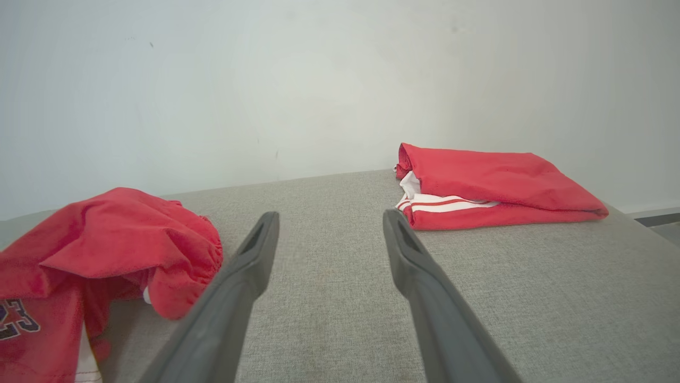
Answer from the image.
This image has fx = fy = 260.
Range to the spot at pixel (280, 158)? 59.0 cm
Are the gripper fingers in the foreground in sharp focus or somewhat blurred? Somewhat blurred
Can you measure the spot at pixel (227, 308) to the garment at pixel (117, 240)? 14.8 cm
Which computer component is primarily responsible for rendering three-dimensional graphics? The graphics processing unit (GPU)
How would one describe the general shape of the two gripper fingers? Long and tapered
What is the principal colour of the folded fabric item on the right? The folded fabric item on the right is principally red.
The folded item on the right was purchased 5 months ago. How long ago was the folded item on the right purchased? 5 months ago
